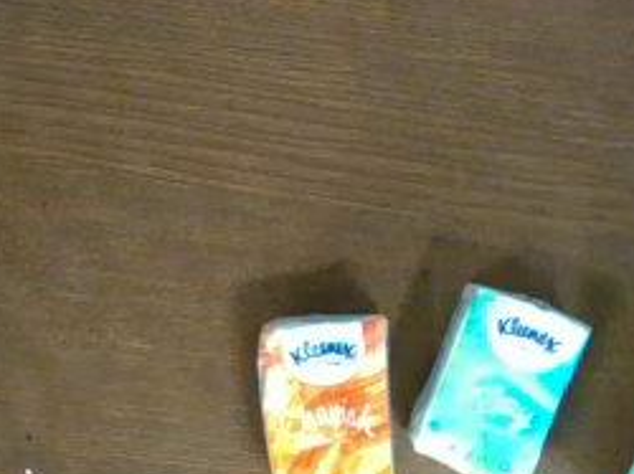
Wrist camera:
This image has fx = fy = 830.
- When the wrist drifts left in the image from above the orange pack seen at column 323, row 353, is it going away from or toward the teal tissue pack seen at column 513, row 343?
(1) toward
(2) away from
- (2)
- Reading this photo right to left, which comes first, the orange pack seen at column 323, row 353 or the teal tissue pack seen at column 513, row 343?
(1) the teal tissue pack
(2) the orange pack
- (1)
